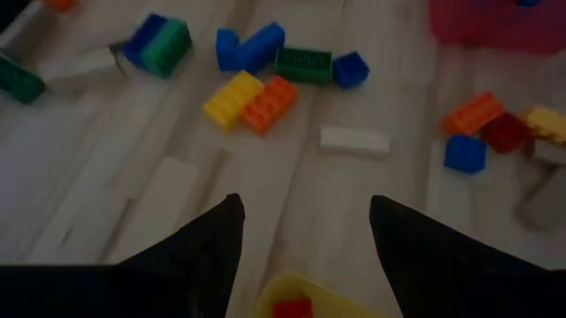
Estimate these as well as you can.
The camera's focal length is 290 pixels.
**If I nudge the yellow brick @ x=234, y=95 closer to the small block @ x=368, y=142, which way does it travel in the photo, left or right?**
Right.

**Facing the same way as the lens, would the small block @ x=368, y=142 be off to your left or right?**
Right.

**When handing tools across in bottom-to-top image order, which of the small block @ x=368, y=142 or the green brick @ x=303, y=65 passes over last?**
The green brick.

